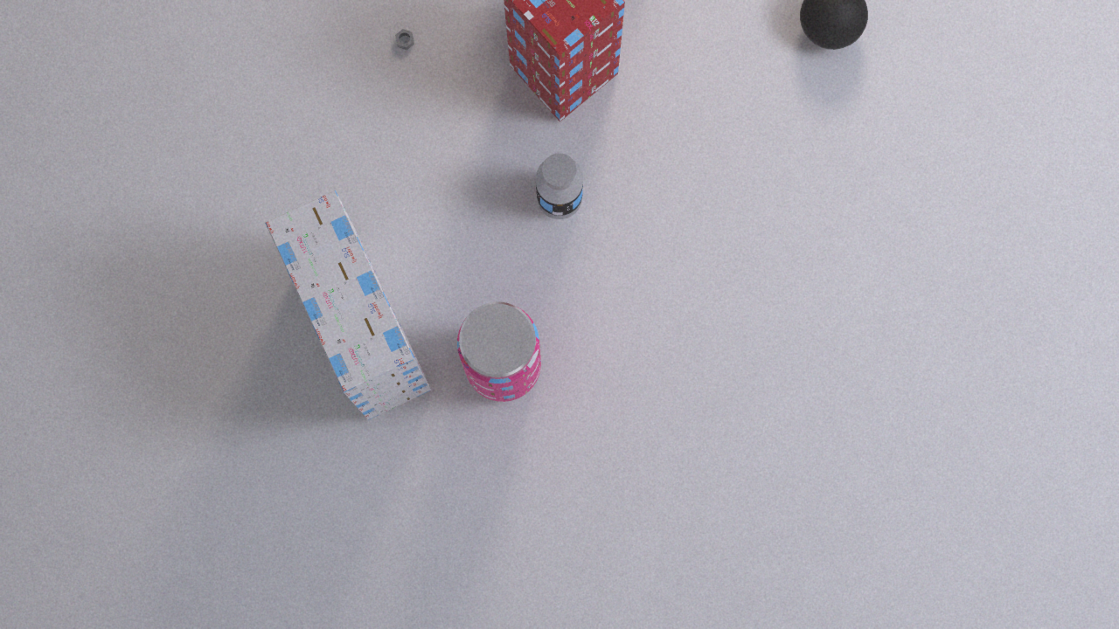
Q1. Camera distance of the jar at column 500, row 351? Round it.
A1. ~5 ft.

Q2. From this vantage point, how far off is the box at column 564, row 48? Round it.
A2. ~5 ft.

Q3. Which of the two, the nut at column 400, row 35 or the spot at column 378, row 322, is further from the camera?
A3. The nut at column 400, row 35.

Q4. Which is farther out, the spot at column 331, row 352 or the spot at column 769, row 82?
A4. The spot at column 769, row 82.

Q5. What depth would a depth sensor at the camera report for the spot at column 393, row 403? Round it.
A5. ~5 ft.

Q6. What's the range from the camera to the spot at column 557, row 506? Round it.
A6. ~5 ft.

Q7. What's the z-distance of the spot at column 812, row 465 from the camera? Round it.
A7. ~5 ft.

